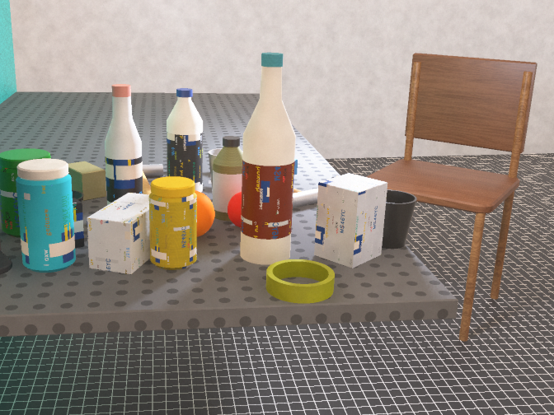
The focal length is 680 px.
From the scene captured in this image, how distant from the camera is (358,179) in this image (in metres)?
1.029

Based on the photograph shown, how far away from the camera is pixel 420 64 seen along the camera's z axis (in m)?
2.444

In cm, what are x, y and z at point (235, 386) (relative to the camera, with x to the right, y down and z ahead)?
(-11.6, 49.9, 189.1)

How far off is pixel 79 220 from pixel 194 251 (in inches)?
7.50

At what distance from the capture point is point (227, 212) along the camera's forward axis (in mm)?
1134

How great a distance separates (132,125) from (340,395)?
109.2 cm

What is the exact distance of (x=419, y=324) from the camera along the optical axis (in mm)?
2297

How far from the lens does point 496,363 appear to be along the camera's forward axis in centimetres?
207.4

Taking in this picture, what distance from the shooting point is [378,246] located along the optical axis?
41.03 inches

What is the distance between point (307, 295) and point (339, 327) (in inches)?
55.46

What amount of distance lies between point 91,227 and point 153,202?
0.093 m

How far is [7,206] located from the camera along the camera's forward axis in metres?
1.044

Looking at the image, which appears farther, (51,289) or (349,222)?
(349,222)

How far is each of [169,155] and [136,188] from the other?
190 millimetres

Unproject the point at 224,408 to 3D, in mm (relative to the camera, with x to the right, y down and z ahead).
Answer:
(-138, 532, 1790)

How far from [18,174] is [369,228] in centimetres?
50.2

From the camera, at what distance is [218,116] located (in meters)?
2.101

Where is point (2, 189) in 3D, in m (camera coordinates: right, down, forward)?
(-0.424, -0.027, 1.039)

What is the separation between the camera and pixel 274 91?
944 mm
